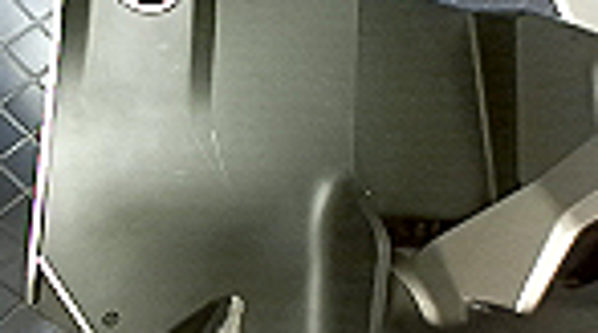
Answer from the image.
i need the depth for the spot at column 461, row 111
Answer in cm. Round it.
approx. 40 cm
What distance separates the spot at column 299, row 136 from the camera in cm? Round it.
approx. 29 cm
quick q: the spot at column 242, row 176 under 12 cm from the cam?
no
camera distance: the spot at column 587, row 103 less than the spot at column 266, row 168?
no
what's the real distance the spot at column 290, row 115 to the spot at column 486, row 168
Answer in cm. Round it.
approx. 24 cm
